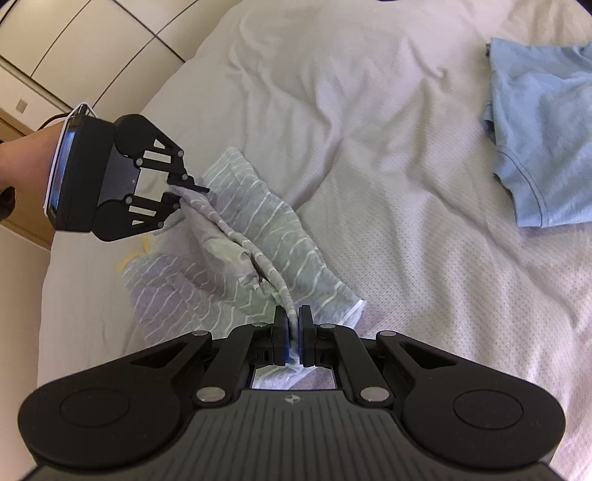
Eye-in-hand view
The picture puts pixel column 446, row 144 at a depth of 21.4 centimetres.
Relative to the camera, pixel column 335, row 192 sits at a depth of 27.5 centimetres.
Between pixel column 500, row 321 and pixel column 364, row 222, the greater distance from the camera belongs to pixel column 364, row 222.
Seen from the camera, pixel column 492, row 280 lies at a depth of 16.0 centimetres.
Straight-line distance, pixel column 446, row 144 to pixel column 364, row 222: 11.0 centimetres.
